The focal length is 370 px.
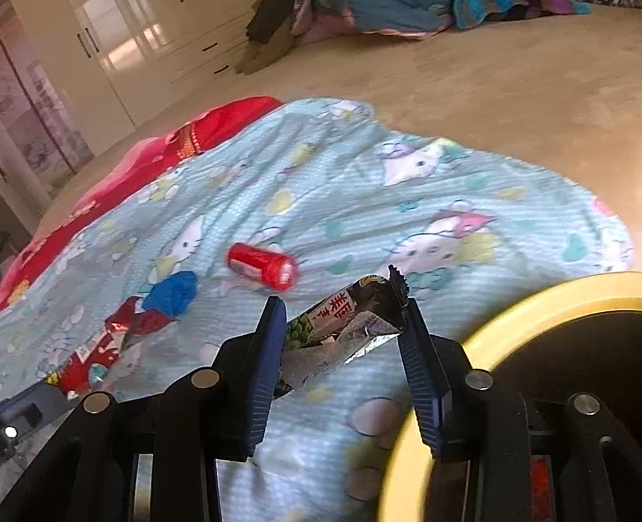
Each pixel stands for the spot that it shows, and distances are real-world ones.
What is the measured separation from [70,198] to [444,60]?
134.1cm

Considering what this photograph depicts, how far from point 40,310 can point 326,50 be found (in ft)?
3.959

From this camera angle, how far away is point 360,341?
4.90 inches

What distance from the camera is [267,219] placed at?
43.2cm

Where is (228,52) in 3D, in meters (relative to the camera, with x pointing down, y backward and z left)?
(-1.569, -2.454, 0.740)

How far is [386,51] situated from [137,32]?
7.182 ft

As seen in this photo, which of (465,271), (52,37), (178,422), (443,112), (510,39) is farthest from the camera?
(52,37)

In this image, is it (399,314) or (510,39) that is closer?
(399,314)

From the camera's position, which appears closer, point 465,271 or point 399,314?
point 399,314

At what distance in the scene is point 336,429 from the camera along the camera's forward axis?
0.224 metres

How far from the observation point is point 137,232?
0.566 m

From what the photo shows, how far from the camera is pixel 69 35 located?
71.46 inches

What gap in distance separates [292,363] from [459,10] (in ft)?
3.439

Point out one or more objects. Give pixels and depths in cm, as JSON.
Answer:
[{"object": "dark snack wrapper", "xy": [345, 326], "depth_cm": 13.1}, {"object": "bed", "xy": [525, 93], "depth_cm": 46.3}]

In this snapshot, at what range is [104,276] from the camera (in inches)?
18.91

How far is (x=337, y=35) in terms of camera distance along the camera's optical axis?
133.7 cm

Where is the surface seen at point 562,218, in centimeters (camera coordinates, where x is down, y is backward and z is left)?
(-3.3, -28.1, -21.7)

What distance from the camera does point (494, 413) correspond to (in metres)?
0.065
